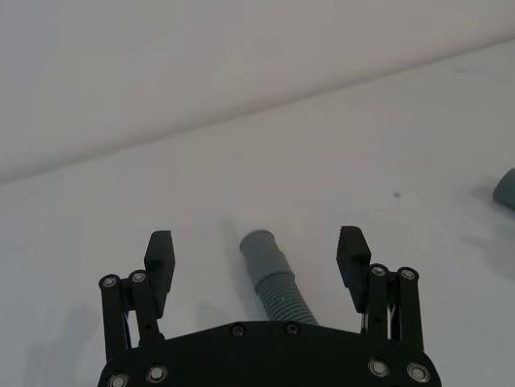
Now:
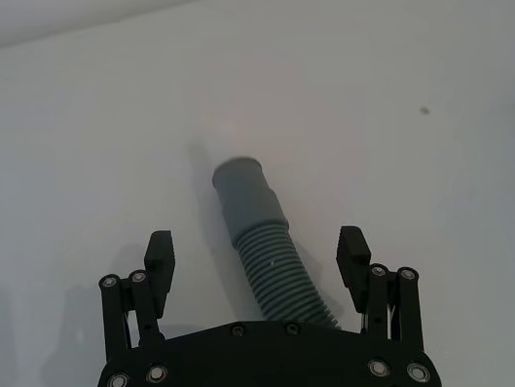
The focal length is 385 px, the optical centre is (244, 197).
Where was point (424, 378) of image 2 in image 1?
on the gripper
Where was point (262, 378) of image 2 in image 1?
on the gripper
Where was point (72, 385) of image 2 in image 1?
out of view
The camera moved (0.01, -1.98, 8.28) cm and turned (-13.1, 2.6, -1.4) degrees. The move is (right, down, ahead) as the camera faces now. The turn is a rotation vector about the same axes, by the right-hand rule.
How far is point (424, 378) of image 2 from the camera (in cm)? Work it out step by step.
In image 1: it moves with the camera, so can't triangulate
Depth ≈ 10.0 cm
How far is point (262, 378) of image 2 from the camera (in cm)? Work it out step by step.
In image 1: it moves with the camera, so can't triangulate
Depth ≈ 10.1 cm
